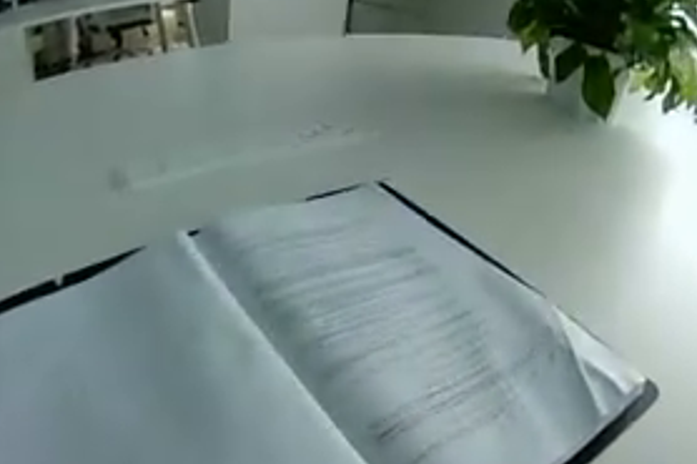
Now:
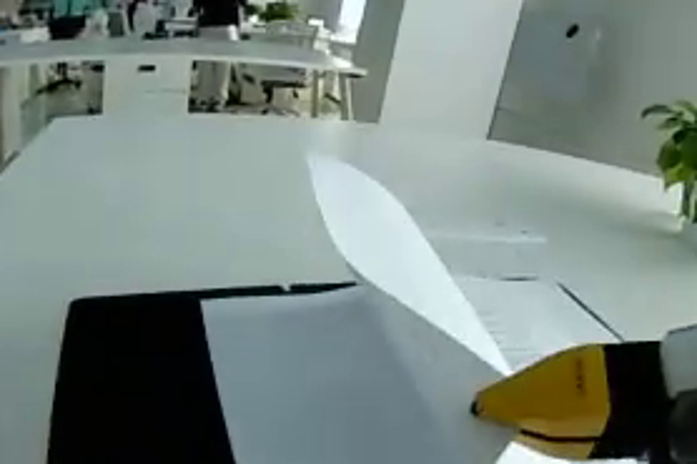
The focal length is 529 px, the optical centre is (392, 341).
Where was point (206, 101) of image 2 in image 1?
[58, 62]
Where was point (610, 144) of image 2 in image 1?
[468, 15]
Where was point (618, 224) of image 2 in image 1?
[470, 99]
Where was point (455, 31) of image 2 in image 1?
out of view
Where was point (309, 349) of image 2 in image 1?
[74, 354]
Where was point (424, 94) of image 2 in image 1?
[272, 1]
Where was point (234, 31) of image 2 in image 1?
out of view
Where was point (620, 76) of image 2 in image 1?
out of view
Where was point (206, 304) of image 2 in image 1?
out of view
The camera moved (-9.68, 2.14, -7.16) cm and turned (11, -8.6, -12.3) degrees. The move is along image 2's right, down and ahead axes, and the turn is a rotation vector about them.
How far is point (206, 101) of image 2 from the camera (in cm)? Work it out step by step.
In image 1: (58, 62)
Lens distortion: too large to triangulate
Depth by eye: about 399.8 cm
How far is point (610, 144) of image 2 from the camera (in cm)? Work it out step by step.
In image 1: (468, 15)
Lens distortion: too large to triangulate
Depth by eye: about 284.9 cm
